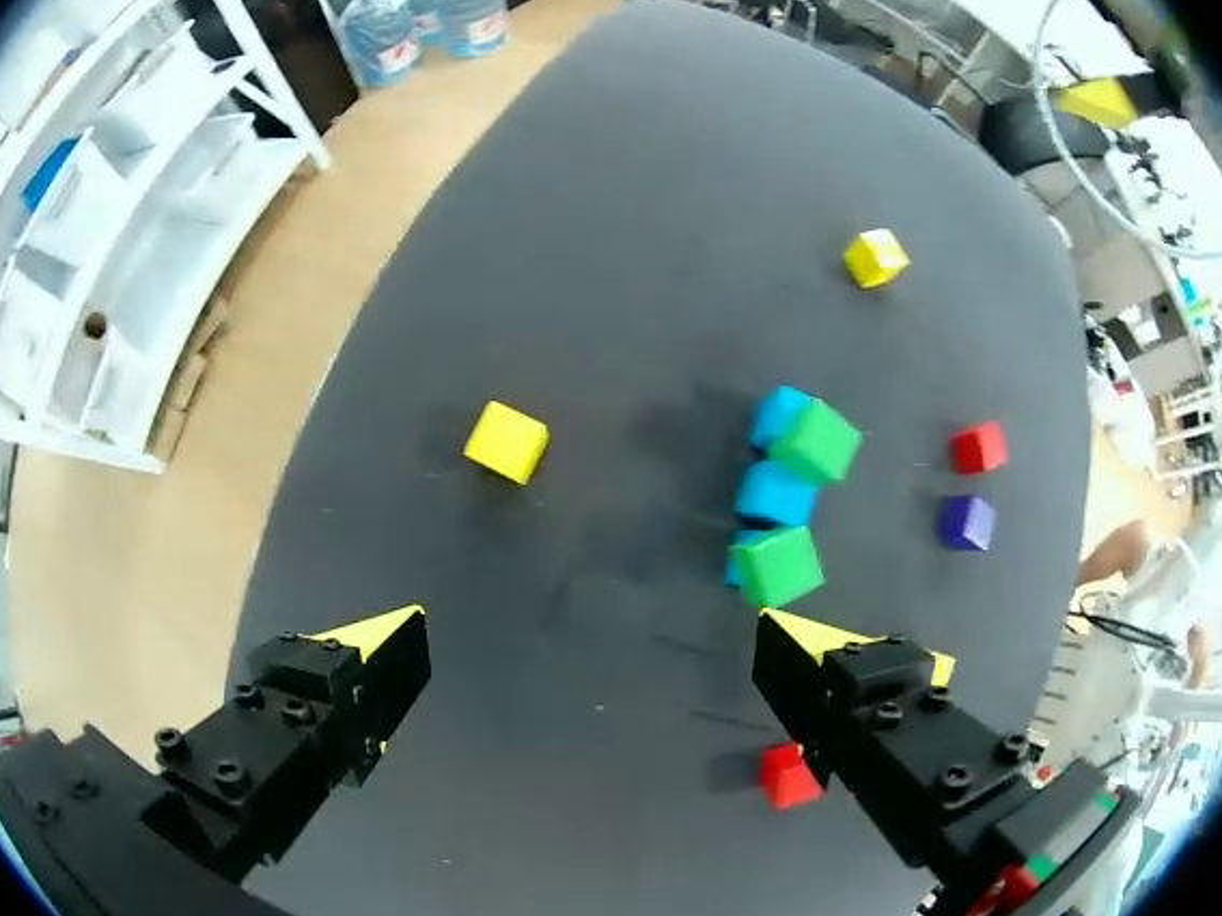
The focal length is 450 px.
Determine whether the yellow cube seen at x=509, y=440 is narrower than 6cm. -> yes
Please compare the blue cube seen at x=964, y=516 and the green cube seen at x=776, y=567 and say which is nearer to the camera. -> the green cube
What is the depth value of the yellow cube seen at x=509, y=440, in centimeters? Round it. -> approximately 22cm
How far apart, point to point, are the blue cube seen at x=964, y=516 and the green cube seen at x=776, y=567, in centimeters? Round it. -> approximately 17cm
